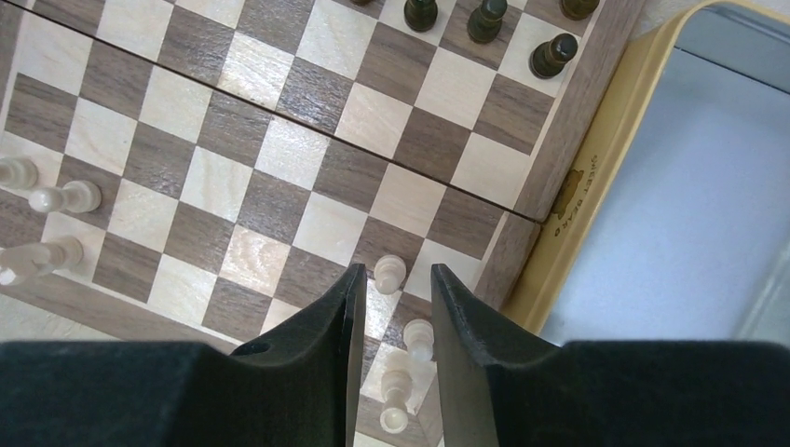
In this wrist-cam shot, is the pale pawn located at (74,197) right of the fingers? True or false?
False
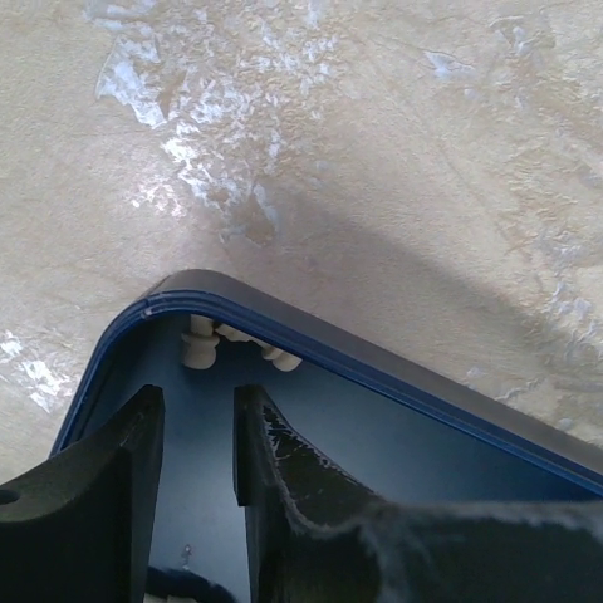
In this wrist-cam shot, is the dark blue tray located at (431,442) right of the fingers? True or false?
True
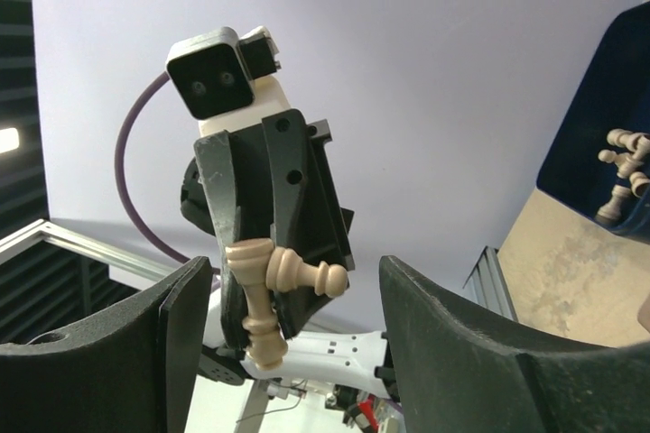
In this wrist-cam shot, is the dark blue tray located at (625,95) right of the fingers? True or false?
True
